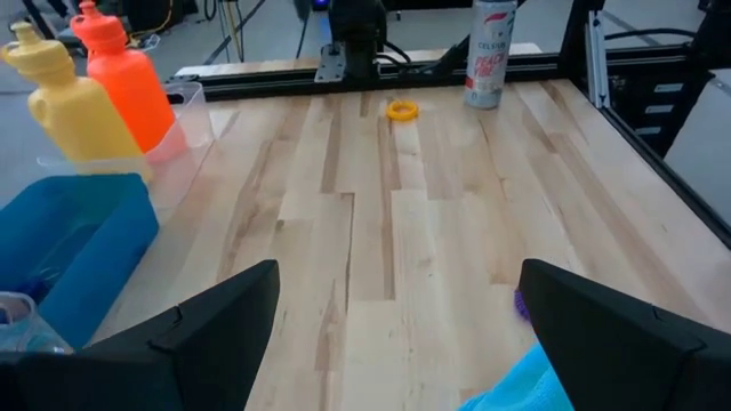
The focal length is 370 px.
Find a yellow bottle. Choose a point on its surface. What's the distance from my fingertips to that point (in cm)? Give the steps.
Where the fingertips would meet: at (403, 273), depth ≈ 11.0 cm
Yellow bottle: at (77, 115), depth ≈ 38.9 cm
Forward = object depth − fingertip depth = 38.9 − 11.0 = 27.9 cm
Right of the fingertips ≈ -32.0 cm
Down from the fingertips ≈ -11.8 cm
Total distance = √(forward² + right² + down²) = √(27.9² + (-32.0)² + (-11.8)²) = 44.1 cm
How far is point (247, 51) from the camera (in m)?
3.050
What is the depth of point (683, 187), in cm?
41.5
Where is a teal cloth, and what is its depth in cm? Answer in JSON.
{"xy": [529, 389], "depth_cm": 24.0}
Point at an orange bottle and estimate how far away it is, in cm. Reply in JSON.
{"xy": [120, 67], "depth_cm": 44.4}
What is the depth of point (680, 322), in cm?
6.8
